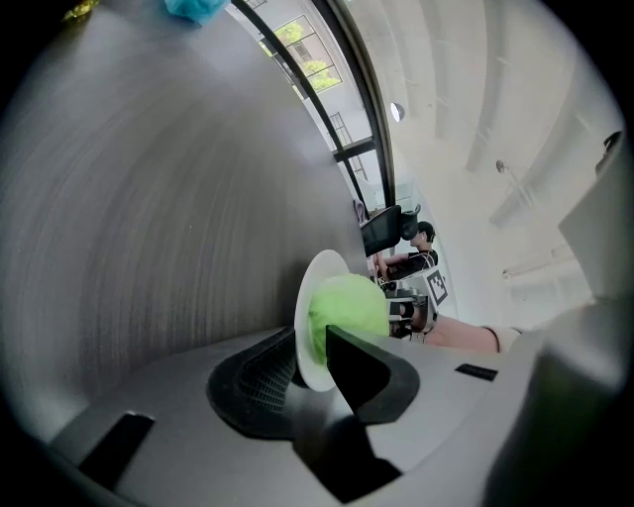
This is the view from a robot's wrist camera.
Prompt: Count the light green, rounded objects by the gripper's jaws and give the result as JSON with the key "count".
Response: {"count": 1}

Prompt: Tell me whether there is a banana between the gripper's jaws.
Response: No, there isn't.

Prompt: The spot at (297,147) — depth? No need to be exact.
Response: 9 inches

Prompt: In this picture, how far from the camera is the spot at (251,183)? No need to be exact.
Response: 4 inches

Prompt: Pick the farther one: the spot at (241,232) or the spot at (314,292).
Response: the spot at (314,292)

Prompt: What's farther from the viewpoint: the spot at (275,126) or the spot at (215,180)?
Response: the spot at (275,126)

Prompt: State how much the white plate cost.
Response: The photo doesn't show what the white plate cost, so I can't tell.

